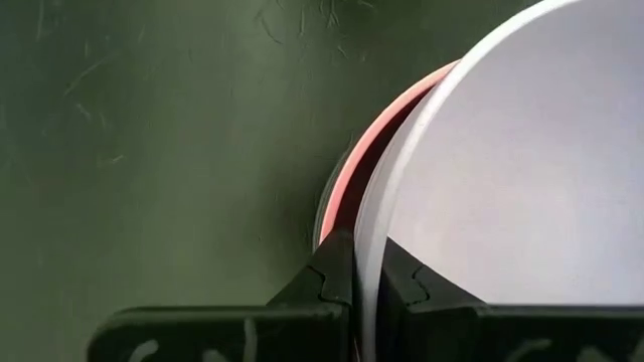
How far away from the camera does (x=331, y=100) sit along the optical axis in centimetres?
22.0

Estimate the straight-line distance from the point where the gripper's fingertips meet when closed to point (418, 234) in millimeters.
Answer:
28

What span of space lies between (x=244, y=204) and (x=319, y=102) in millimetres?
85

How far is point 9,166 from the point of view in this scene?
201 mm

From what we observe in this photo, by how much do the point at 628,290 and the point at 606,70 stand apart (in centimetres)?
9.3

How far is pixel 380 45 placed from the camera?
223mm

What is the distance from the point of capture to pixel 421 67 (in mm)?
226

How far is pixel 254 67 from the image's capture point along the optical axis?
8.46 inches

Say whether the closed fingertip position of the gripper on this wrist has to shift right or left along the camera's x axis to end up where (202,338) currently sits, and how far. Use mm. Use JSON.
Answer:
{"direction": "left", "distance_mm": 23}

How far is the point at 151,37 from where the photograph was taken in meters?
0.209

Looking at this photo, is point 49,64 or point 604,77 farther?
point 49,64

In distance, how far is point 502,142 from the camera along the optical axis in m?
0.124

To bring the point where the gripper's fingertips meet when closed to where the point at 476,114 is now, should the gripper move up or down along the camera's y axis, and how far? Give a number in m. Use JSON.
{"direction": "up", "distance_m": 0.044}

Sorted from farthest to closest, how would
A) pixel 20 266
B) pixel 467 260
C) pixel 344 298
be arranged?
pixel 20 266
pixel 467 260
pixel 344 298

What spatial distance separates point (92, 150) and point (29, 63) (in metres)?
0.065

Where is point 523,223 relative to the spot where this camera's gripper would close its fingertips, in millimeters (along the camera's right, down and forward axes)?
(74, -2, 27)

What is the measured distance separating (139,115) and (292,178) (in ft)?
0.349

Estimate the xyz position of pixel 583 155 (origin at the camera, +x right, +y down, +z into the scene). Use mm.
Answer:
(105, -12, 131)

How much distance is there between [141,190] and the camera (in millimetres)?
209

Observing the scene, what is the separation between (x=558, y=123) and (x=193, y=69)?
0.203 meters

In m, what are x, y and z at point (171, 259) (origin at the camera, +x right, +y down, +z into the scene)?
(-0.100, 0.049, 0.211)

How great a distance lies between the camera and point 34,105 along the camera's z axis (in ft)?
0.664

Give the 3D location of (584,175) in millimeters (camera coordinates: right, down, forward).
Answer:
(108, -4, 134)

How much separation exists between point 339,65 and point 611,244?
0.175m

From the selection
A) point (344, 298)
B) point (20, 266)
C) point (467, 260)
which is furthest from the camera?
point (20, 266)

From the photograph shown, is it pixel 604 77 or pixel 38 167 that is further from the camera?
pixel 38 167
